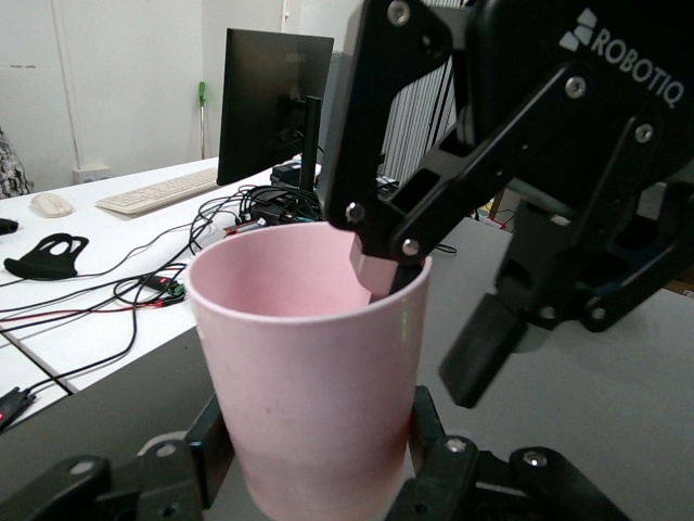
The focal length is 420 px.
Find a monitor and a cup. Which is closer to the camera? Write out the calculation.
Monitor: pixel (275, 71), depth ≈ 95.5 cm
Cup: pixel (311, 364), depth ≈ 9.2 cm
Depths: 9.2 < 95.5
Closer: cup
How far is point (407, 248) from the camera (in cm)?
12.5
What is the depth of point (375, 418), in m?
0.11
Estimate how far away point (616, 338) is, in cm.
91.4
